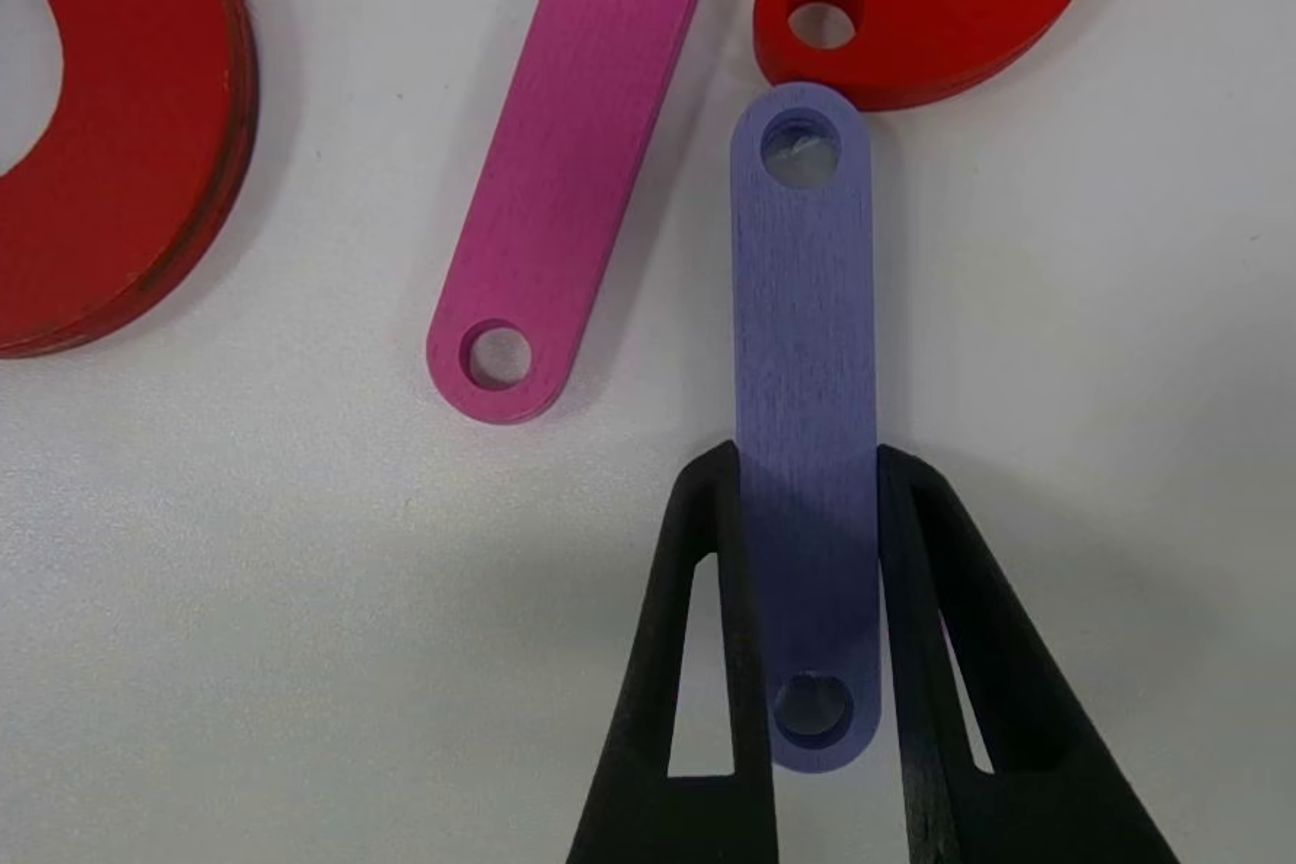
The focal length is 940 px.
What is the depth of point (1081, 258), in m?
0.127
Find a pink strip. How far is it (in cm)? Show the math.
Location: (600, 53)
Endpoints: (481, 173), (620, 221)
Size in the image = √((620 − 481)² + (221 − 173)²) = 147 px
Physical size ≈ 1.8 cm
Depth = focal length × physical size ÷ size in the image = 940 × 1.8 ÷ 147 = 11.5 cm
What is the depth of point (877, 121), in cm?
12.5
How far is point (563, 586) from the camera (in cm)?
12.5
